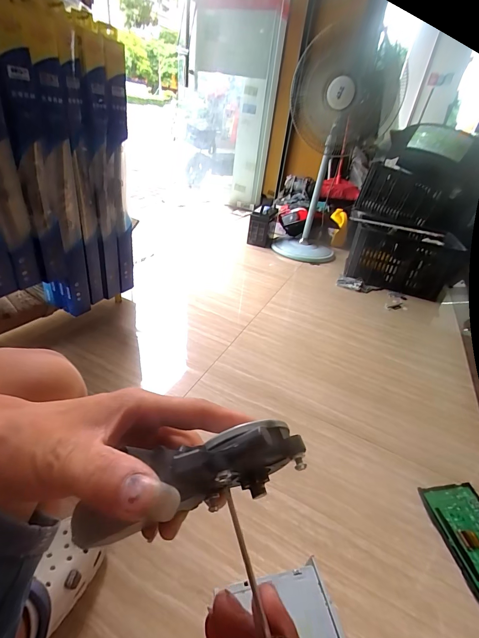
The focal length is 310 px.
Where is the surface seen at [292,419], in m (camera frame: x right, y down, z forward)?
(0.140, 0.265, 0.820)

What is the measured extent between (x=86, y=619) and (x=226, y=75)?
9.239 feet

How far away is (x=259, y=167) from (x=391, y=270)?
5.052ft

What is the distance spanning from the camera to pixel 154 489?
0.13 meters

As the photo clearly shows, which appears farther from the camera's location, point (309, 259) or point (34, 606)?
point (309, 259)

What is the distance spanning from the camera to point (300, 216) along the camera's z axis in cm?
181.7

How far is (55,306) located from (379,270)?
1387 mm

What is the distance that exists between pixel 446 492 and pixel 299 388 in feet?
1.32

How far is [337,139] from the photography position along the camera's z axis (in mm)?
1505

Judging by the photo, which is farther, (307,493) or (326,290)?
(326,290)

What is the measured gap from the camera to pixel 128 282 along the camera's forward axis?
3.498 ft

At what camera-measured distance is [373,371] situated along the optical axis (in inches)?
40.56

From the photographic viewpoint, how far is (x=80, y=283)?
0.87 m

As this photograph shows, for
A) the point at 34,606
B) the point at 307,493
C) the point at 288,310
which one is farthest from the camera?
the point at 288,310

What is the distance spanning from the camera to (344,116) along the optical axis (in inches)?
54.37

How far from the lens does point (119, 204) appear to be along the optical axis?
2.978 feet

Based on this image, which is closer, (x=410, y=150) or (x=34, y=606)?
(x=34, y=606)

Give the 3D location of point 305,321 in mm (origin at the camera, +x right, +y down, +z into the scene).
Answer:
(265, 8, 1249)

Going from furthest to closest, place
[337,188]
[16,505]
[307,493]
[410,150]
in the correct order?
[337,188]
[410,150]
[307,493]
[16,505]

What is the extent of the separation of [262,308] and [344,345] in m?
0.36

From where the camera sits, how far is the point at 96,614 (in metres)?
0.47

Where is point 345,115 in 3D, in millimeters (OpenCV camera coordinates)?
(470, -901, 1377)

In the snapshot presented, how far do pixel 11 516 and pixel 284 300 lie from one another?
1.22 metres
